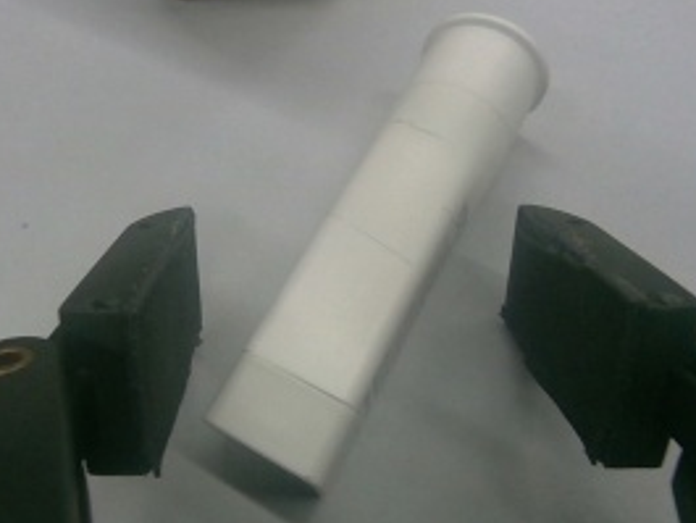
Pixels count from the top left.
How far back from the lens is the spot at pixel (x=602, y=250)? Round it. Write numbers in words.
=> eight centimetres
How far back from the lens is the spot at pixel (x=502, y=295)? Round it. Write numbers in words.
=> eleven centimetres
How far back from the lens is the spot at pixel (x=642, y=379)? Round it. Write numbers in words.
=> seven centimetres
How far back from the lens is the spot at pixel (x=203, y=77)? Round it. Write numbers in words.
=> thirteen centimetres
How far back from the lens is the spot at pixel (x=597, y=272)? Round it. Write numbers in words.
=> seven centimetres
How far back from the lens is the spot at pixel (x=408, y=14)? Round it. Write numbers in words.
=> fourteen centimetres
